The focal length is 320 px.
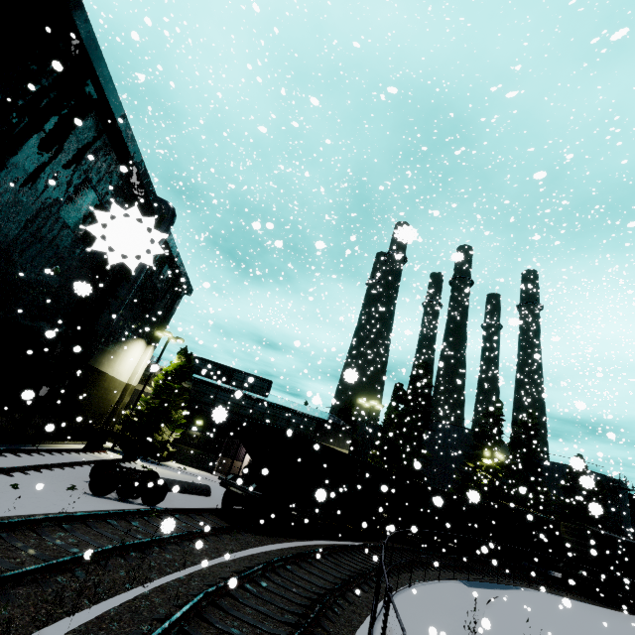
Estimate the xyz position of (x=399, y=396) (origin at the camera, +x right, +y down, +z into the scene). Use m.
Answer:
(12.00, 11.56, 46.53)

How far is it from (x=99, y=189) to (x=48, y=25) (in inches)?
265

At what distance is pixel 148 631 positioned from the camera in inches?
205

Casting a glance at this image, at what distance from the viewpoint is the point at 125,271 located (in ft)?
64.1

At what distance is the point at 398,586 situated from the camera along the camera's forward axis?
12.8m

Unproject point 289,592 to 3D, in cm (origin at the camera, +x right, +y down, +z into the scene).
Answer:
(-78, 759, 876)

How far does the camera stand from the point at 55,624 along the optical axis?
5.07 metres

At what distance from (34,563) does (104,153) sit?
1760 cm

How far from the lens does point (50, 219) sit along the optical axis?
14.6 m

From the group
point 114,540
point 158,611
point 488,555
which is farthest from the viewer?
point 488,555

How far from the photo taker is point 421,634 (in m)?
9.04

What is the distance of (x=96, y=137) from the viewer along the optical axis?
1545 centimetres

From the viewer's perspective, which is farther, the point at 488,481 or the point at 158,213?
the point at 488,481

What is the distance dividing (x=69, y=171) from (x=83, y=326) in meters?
9.04

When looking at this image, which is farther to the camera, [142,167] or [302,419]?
[302,419]

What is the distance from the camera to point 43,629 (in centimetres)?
489

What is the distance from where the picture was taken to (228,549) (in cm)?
1088

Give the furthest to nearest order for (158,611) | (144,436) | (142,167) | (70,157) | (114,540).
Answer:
(144,436), (142,167), (70,157), (114,540), (158,611)

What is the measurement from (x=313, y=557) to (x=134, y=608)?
8.30 metres

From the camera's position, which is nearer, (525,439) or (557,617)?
(557,617)

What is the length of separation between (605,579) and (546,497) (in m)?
12.5

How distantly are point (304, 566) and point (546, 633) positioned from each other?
9.97 m

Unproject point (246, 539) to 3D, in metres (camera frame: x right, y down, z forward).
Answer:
(-2.79, 8.71, 12.47)
